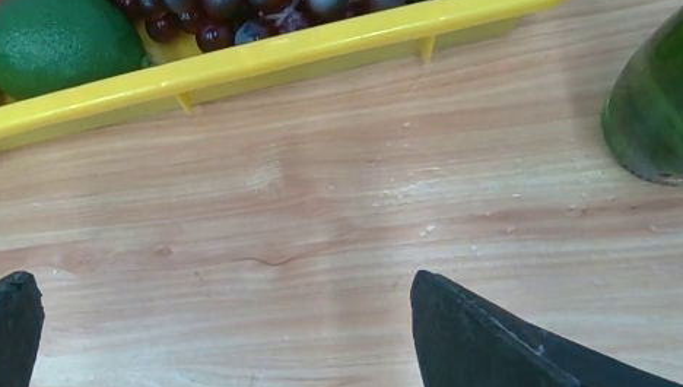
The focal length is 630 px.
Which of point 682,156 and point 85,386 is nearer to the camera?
point 682,156

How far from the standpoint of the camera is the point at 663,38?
263 millimetres

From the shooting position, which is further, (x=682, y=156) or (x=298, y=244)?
(x=298, y=244)

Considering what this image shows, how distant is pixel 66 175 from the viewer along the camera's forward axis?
333 mm

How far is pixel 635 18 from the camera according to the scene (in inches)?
13.40

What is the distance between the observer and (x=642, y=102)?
0.909 ft

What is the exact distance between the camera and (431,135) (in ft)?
1.087

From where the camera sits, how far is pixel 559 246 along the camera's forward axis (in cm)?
31.9

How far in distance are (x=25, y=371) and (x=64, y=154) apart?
0.766ft

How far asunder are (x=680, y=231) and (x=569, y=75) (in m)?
0.089

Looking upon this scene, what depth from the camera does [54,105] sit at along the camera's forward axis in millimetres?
273

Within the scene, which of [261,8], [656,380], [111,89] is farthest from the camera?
[261,8]

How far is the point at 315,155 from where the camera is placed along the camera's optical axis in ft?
1.085

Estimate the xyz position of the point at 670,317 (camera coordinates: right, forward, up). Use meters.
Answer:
(0.146, 0.311, -0.056)

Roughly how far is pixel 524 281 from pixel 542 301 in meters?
0.012

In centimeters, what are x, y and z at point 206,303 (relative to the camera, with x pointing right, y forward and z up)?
(-7.0, 31.7, -5.7)

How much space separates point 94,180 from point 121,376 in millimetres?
108

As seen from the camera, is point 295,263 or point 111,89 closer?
point 111,89

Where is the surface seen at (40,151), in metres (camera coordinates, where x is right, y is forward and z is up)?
(-0.172, 0.336, 0.025)

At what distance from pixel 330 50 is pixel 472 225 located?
0.112 metres

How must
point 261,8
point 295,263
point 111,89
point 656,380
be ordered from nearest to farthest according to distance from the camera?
point 656,380 < point 111,89 < point 261,8 < point 295,263

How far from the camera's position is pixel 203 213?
1.070 ft

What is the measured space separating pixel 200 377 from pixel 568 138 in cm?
21.7
